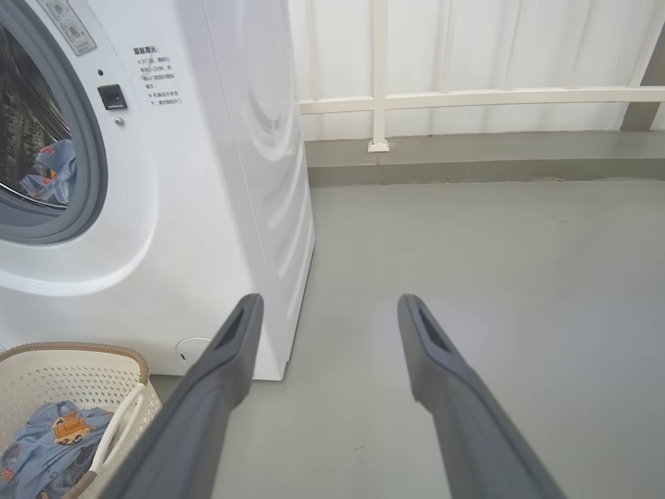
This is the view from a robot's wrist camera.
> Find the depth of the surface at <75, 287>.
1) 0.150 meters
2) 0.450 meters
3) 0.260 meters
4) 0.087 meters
2
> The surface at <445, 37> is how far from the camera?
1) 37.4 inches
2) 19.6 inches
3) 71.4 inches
1
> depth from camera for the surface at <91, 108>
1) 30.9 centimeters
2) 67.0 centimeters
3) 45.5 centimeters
1
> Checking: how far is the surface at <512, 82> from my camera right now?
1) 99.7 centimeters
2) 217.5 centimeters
1
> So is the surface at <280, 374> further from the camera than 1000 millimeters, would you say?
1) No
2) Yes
1
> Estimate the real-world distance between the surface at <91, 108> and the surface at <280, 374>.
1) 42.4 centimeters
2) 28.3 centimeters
1
